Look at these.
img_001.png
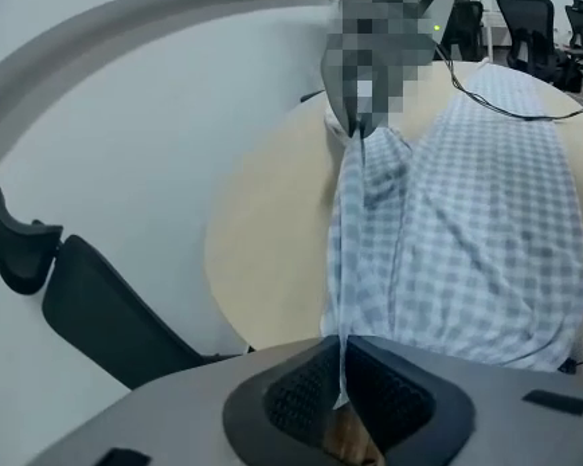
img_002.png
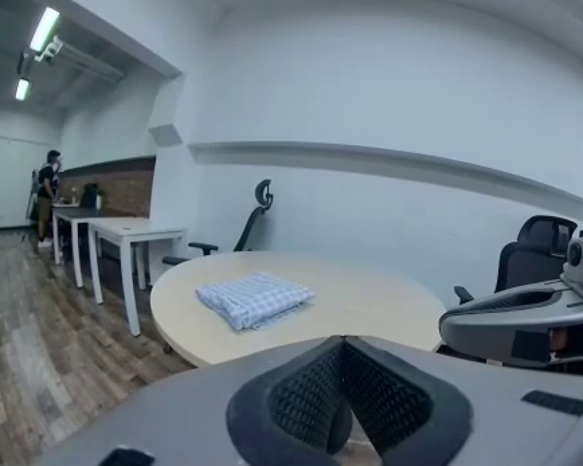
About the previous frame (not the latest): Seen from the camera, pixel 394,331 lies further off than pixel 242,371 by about 10.2 centimeters.
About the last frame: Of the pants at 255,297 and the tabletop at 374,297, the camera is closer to the pants.
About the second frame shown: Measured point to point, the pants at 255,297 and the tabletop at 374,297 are 38.5 centimeters apart.
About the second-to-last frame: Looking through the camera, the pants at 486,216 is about 16.8 centimeters away.
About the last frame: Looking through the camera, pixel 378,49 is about 114.3 centimeters away.
